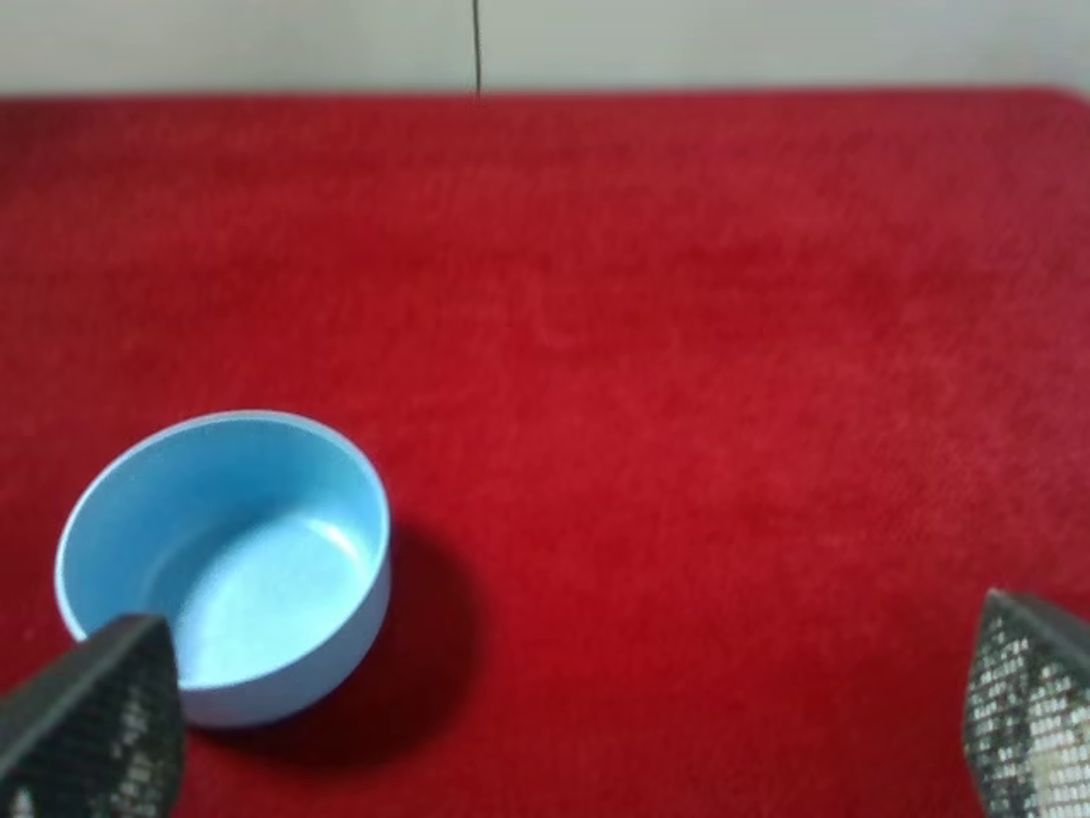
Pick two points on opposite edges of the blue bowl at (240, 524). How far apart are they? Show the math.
Physical size ~ 11.8 cm
Edge pixels: (110, 465), (367, 651)
Apparent size = sqrt((367 - 110)**2 + (651 - 465)**2) = 317 px
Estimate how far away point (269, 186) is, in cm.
58.2
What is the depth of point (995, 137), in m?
0.628
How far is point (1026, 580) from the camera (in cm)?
42.7
